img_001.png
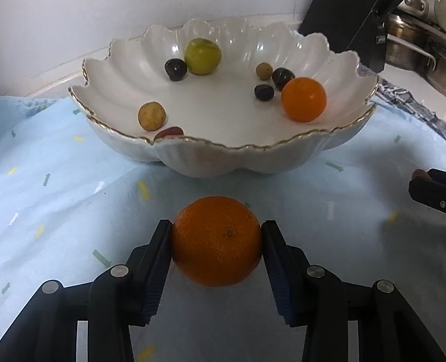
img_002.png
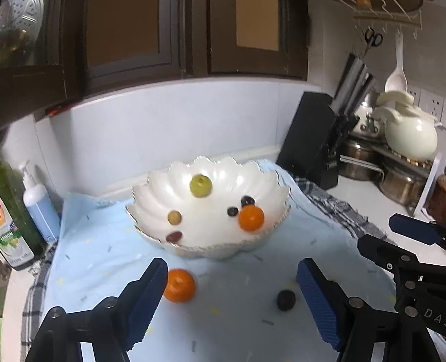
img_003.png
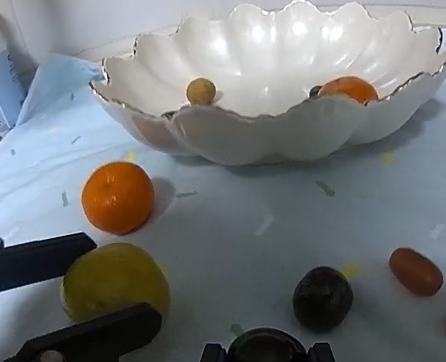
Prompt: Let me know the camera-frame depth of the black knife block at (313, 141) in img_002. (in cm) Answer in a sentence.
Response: The z-distance from the camera to the black knife block at (313, 141) in img_002 is 44.1 cm.

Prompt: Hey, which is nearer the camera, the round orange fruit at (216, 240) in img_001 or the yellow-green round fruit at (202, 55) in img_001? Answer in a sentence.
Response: Comparing the round orange fruit at (216, 240) in img_001 and the yellow-green round fruit at (202, 55) in img_001, the smaller distance from the camera belongs to the round orange fruit.

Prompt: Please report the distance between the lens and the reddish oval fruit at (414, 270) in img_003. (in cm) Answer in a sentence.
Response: From where the picture was taken, the reddish oval fruit at (414, 270) in img_003 is about 15.6 cm away.

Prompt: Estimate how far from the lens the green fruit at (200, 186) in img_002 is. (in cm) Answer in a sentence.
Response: The z-distance from the camera to the green fruit at (200, 186) in img_002 is 42.9 cm.

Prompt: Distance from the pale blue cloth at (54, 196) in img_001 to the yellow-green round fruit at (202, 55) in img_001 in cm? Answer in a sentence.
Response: A straight line from the yellow-green round fruit at (202, 55) in img_001 to the pale blue cloth at (54, 196) in img_001 would be 22.4 cm long.

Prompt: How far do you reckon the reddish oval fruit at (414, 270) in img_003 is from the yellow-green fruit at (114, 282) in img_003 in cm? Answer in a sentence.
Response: In the real scene, the reddish oval fruit at (414, 270) in img_003 and the yellow-green fruit at (114, 282) in img_003 are separated by 13.1 cm, point to point.

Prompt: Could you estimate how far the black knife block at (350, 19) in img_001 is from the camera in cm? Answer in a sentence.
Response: As far as I can tell, the black knife block at (350, 19) in img_001 is 28.8 cm from the camera.

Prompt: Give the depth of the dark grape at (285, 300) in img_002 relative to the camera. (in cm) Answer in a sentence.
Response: The distance between the camera and the dark grape at (285, 300) in img_002 comes out to 21.8 cm.

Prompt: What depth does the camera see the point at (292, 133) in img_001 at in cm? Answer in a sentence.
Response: Relative to the camera, the point at (292, 133) in img_001 sits at a depth of 20.9 cm.

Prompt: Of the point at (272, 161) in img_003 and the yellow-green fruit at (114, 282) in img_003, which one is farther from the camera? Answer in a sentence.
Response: Of the pair the yellow-green fruit at (114, 282) in img_003 and the point at (272, 161) in img_003, the one farther out is the point at (272, 161) in img_003.

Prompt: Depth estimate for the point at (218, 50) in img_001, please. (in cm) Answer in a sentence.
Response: The depth of the point at (218, 50) in img_001 is 27.1 cm.

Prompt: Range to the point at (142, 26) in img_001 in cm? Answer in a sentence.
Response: From the lens, the point at (142, 26) in img_001 is about 27.0 cm away.

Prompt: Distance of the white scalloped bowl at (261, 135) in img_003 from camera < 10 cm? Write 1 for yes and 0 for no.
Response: 0

